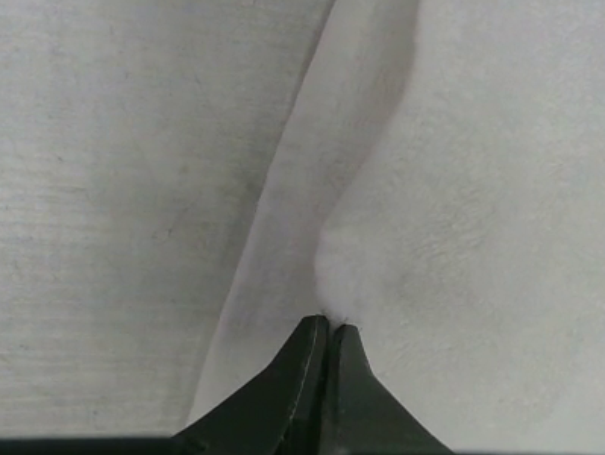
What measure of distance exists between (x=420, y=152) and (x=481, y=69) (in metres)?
0.026

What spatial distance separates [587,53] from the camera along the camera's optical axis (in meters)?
0.154

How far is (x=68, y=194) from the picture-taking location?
0.477 feet

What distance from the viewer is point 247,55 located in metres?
0.141

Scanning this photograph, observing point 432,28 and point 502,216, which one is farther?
point 502,216

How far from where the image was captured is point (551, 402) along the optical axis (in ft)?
0.641

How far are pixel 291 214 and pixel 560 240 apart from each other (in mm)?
81

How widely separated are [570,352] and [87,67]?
16.4 centimetres

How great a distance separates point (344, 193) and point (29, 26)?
80mm

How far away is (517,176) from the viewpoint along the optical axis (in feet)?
0.534

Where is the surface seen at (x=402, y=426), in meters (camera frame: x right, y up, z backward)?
(0.014, -0.028, -0.080)

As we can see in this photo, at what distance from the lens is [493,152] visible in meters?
0.159

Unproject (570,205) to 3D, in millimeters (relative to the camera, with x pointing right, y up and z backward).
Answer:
(78, 6, -168)

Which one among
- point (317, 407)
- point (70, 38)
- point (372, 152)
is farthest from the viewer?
point (372, 152)

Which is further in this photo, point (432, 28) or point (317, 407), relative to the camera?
point (432, 28)

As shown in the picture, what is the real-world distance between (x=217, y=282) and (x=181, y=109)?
0.046 meters

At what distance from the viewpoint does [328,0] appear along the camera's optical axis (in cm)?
13.9

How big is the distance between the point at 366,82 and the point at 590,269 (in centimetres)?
9.3

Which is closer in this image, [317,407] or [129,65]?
[317,407]

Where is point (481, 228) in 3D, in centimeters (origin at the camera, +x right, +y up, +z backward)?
(5.1, 0.0, -16.7)

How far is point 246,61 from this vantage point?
0.462ft

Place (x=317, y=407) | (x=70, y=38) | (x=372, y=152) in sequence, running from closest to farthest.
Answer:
(x=317, y=407)
(x=70, y=38)
(x=372, y=152)

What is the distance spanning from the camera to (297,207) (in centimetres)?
15.7
